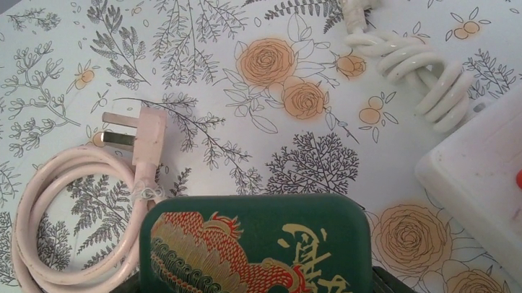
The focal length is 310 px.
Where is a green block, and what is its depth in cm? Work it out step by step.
Position in the image: (250, 274)
Opposite edges: (140, 270), (371, 270)
Size in the image = 371 − 140 = 231 px
True size ≈ 5.6 cm
Depth = focal length × true size / size in the image = 310 × 5.6 / 231 = 7.5 cm
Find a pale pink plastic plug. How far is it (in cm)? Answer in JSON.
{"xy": [148, 137], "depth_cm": 17.4}
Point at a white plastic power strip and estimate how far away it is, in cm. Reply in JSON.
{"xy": [481, 180], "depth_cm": 14.5}
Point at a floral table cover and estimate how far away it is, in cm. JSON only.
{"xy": [294, 43], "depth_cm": 21.8}
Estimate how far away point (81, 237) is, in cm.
20.0
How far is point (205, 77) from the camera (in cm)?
22.1
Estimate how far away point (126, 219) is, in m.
0.199
